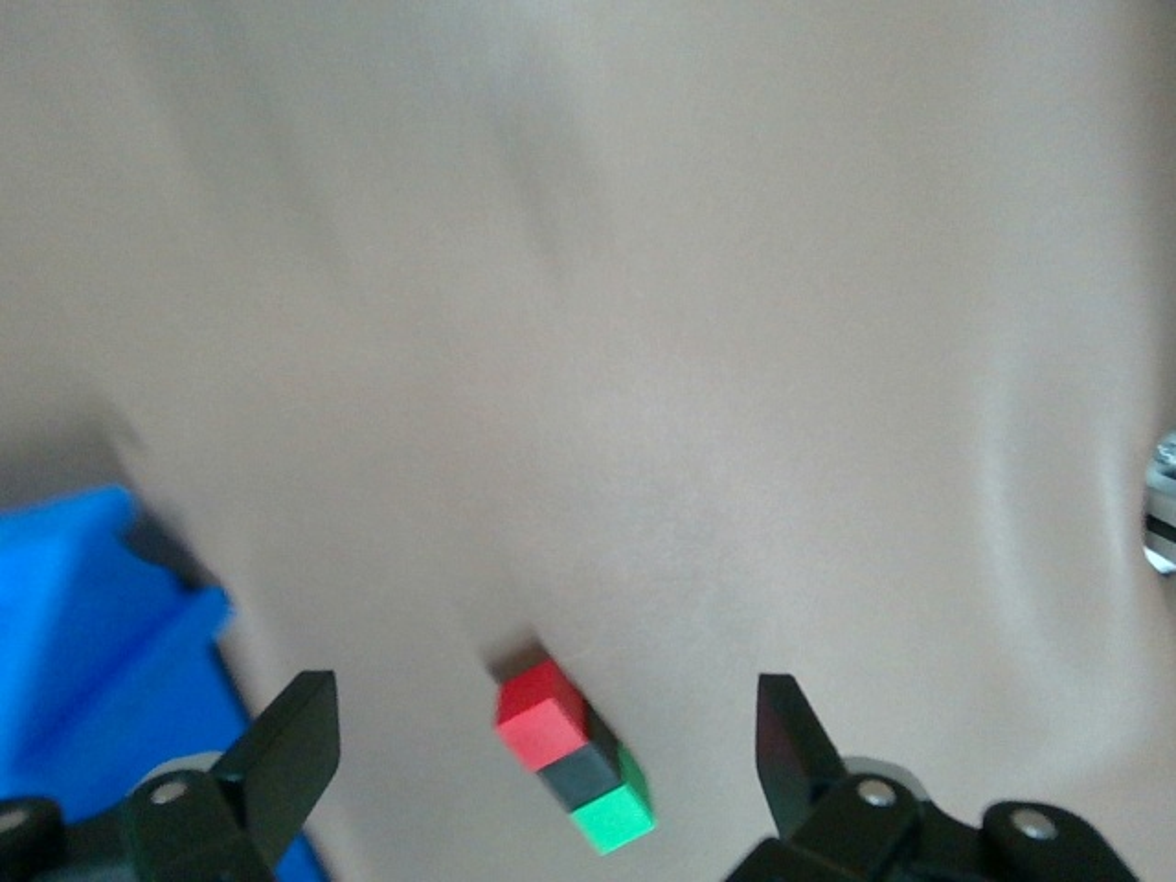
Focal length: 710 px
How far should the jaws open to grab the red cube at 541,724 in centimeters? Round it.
5 centimeters
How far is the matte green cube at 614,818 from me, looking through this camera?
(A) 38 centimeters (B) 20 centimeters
(A)
